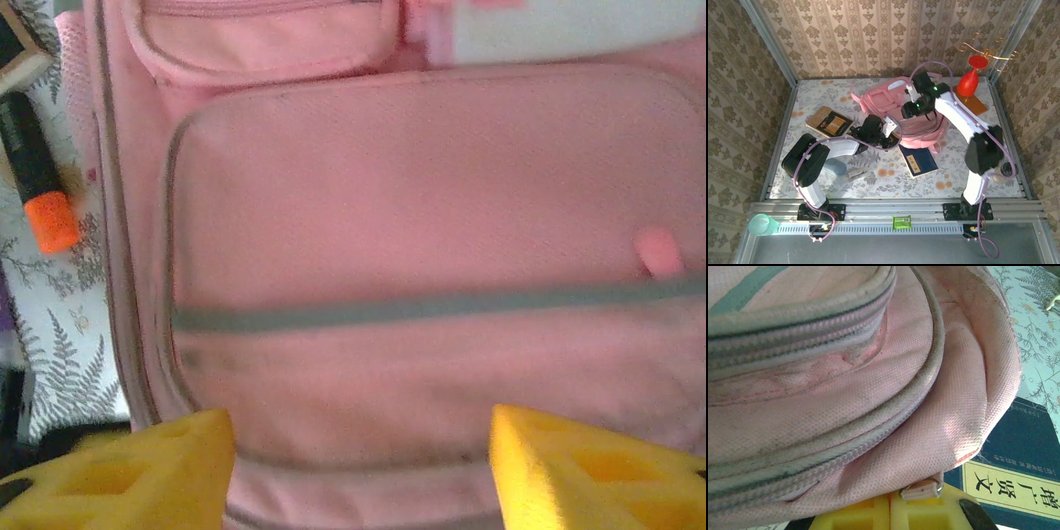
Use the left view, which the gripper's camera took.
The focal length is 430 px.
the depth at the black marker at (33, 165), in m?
That's 0.269 m.
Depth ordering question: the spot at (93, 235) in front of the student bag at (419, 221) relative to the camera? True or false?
False.
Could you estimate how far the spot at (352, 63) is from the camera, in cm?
18.2 cm from the camera.
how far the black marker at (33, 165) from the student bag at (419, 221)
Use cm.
Roughly 25.1 cm.
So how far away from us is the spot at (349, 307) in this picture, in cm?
Estimated at 17.4 cm.
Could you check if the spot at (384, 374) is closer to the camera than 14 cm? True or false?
False.
